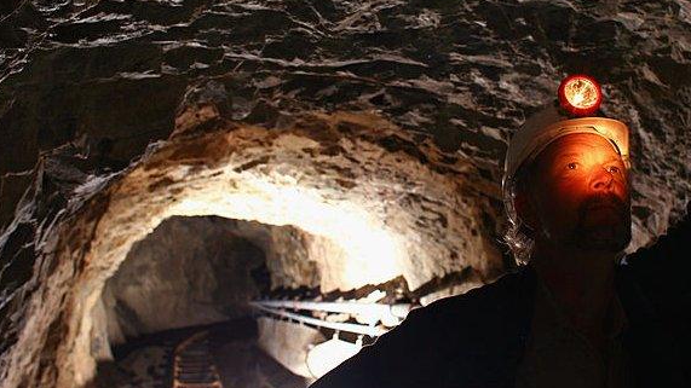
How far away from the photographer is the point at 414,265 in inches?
274

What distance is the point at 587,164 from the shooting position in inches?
67.1

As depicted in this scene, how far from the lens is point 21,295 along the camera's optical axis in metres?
4.77

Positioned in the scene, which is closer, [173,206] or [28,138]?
[28,138]

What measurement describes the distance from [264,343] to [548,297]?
1328 centimetres

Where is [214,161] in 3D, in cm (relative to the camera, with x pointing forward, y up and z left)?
(608, 26, 102)

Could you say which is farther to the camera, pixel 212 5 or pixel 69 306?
pixel 69 306

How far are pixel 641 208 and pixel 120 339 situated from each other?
558 inches

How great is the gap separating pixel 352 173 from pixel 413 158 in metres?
0.81

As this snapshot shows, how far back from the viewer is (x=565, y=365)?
64.4 inches

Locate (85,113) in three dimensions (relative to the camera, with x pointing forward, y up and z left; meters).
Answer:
(4.09, 0.43, 1.35)

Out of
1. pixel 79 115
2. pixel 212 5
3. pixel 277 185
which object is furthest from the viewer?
pixel 277 185

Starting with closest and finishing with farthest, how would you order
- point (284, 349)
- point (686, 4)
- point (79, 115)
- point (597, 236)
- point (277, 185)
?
point (597, 236)
point (686, 4)
point (79, 115)
point (277, 185)
point (284, 349)

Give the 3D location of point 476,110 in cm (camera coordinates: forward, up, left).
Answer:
(437, 49, -77)

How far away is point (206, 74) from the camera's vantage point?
4246mm

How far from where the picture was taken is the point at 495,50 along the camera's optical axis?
3699 mm

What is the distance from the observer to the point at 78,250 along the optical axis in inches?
246

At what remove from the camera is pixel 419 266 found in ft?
22.5

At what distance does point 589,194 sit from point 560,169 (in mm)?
92

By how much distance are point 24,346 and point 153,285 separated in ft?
42.0

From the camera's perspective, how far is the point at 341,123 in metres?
5.11

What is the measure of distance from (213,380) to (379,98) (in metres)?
8.42

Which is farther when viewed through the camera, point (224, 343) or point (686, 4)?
point (224, 343)
